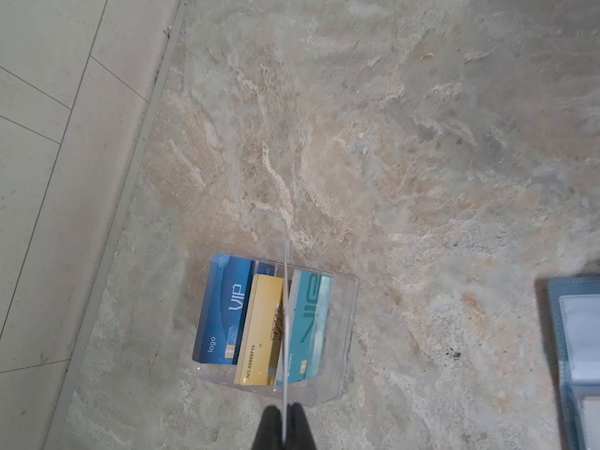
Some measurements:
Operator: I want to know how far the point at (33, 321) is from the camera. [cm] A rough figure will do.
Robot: It's about 33 centimeters away.
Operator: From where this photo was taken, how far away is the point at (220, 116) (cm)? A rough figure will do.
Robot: 37 centimeters from the camera.
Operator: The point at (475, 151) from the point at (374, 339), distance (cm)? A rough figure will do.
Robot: Estimated: 18 centimeters.
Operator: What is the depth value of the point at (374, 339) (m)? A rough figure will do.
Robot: Around 0.29 meters.
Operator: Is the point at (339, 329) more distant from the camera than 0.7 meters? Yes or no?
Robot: no
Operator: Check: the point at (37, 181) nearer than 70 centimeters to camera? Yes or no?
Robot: yes
